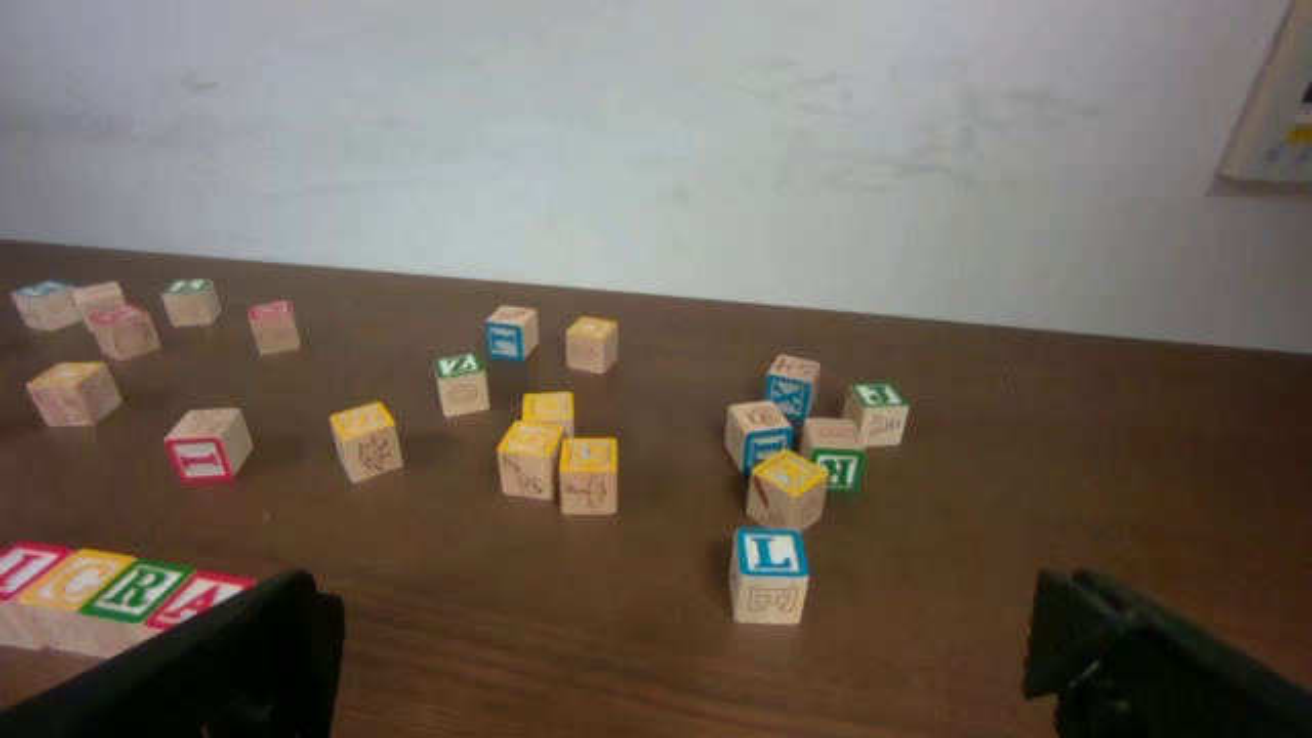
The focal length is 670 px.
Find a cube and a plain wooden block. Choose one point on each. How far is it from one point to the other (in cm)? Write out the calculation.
Cube: at (790, 482), depth ≈ 34.7 cm
Plain wooden block: at (74, 390), depth ≈ 41.7 cm
Difference in the image plane ≈ 44.0 cm
Depth difference = 41.7 - 34.7 = 7.0 cm
Straight-line distance = √(difference in the image plane² + depth difference²) = √(44.0² + 7.0²) = 44.6 cm
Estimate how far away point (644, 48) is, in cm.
53.9
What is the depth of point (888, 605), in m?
0.317
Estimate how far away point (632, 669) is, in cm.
28.3
